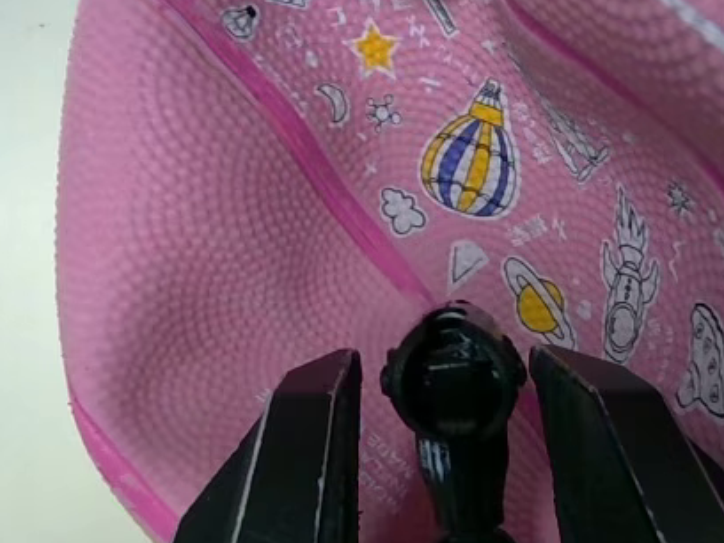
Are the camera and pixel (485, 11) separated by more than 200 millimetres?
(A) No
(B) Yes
A
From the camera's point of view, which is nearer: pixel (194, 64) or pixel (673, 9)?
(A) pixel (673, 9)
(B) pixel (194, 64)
A
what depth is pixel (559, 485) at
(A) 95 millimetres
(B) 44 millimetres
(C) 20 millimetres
A
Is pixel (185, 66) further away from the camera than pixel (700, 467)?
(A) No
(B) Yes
B
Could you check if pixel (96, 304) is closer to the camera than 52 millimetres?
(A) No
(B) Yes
A
